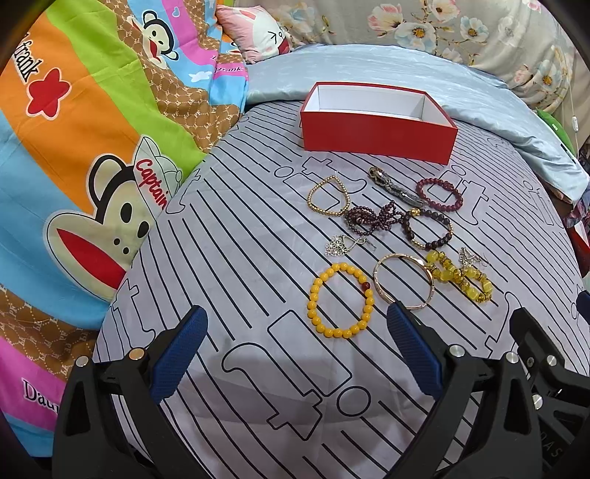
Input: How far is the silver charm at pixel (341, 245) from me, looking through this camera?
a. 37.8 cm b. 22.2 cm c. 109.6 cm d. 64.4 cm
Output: b. 22.2 cm
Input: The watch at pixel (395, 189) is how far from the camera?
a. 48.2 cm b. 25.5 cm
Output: b. 25.5 cm
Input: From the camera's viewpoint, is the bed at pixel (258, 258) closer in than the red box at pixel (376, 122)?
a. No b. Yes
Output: b. Yes
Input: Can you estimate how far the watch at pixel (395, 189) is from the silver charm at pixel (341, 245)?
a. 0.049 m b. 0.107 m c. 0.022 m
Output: b. 0.107 m
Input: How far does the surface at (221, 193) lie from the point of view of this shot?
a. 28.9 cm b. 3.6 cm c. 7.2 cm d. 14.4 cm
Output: a. 28.9 cm
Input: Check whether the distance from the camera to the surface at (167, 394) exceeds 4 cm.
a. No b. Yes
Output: b. Yes
